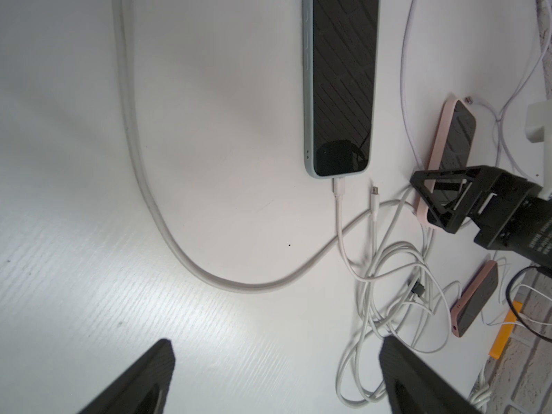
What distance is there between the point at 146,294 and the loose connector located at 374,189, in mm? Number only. 232
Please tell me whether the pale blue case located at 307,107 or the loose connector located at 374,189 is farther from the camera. loose connector
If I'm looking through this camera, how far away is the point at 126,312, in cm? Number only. 16.1
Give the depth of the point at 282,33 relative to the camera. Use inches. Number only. 7.1
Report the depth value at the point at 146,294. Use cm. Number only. 16.6
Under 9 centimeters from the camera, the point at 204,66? Nope.
